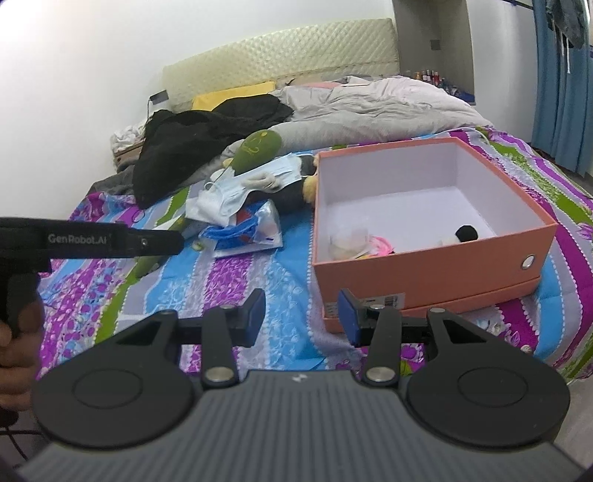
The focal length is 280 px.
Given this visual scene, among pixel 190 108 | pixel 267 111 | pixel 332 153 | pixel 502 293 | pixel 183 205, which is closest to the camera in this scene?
pixel 502 293

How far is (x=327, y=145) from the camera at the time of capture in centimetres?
79.0

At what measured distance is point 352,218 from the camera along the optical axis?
0.536 metres

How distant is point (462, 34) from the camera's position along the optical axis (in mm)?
1324

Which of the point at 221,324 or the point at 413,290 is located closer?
the point at 221,324

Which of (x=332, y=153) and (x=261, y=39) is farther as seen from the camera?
(x=261, y=39)

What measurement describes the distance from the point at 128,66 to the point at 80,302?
7.256ft

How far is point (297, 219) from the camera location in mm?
570

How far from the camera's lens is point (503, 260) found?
254mm

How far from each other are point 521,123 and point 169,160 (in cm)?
245.1

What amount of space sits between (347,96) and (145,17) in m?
1.918

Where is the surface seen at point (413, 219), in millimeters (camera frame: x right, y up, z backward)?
(211, 19, -490)

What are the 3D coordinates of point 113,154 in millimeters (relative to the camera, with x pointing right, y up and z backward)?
(-1453, 578, -1713)

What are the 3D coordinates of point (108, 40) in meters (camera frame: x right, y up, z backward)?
(-1.612, 1.574, -1.442)

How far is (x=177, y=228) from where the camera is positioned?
1.781 feet

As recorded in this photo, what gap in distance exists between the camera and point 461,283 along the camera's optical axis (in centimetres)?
27.5

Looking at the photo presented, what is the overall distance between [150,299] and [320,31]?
2.023m

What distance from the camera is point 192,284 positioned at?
467 millimetres

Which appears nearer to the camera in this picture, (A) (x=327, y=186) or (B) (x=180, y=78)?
(A) (x=327, y=186)

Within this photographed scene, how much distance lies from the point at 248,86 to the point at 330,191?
160.7cm

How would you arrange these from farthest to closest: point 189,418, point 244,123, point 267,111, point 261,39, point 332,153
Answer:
point 261,39
point 267,111
point 244,123
point 332,153
point 189,418

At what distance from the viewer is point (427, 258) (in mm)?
258

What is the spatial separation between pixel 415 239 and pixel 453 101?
3.068ft
